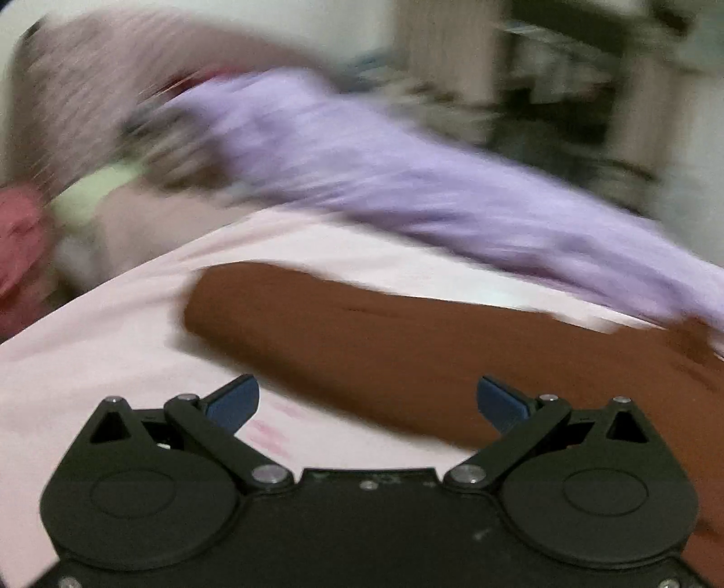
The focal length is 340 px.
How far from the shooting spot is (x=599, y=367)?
294mm

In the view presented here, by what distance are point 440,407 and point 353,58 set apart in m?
2.694

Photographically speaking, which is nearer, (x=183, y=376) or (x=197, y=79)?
(x=183, y=376)

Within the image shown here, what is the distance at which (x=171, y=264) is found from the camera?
1.290 feet

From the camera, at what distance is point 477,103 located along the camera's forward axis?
2005mm

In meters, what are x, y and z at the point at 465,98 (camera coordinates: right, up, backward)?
(0.662, 1.374, -1.991)

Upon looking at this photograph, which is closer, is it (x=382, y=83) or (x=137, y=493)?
(x=137, y=493)

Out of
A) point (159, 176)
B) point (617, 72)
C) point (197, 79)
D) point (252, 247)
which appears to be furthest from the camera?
point (617, 72)

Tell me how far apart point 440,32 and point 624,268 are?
2.268 metres

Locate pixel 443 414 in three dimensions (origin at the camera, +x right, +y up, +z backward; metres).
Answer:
(0.053, -0.084, -0.229)

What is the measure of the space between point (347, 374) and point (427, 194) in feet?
1.292

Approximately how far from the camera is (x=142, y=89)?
2.564 ft

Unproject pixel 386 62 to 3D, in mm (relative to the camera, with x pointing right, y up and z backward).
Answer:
(126, 1785, -2134)

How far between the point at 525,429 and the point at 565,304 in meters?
0.458

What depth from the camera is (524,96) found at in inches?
96.26

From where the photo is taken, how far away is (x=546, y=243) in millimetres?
508

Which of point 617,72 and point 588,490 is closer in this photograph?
point 588,490

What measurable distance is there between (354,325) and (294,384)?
75 mm

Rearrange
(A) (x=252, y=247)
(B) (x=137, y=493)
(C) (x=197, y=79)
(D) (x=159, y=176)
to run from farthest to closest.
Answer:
1. (C) (x=197, y=79)
2. (D) (x=159, y=176)
3. (A) (x=252, y=247)
4. (B) (x=137, y=493)

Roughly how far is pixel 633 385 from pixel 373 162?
0.606 metres

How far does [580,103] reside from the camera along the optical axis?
7.398 ft

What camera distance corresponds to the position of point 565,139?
253.7cm

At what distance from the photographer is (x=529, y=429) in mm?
74
